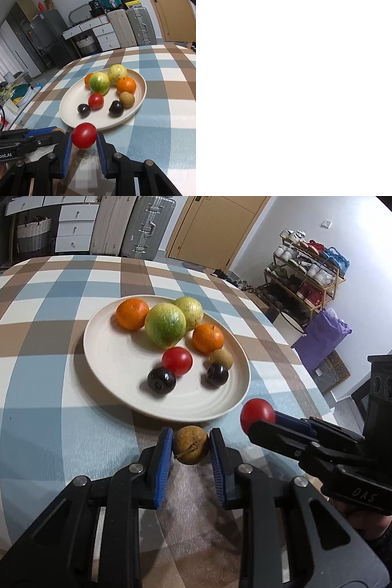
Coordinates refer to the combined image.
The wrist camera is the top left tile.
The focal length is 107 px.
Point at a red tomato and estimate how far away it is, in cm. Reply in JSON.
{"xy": [84, 135], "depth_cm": 12.3}
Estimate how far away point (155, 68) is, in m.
0.24
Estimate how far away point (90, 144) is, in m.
0.12
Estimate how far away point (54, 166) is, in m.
0.07
